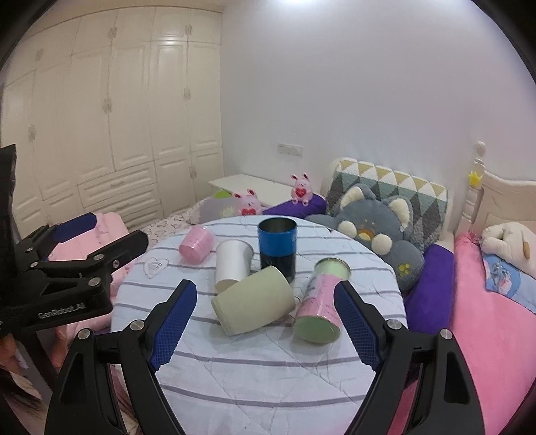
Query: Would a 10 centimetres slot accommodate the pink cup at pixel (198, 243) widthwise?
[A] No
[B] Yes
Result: B
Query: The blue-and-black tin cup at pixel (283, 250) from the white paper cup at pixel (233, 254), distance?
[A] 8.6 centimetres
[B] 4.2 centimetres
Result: A
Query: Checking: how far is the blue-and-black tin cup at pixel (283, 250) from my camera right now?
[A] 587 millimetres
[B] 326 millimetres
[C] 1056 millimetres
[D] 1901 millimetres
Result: B
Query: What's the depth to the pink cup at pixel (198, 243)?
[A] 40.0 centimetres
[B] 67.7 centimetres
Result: A
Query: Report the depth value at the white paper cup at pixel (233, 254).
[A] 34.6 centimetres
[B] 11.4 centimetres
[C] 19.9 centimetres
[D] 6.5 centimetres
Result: A
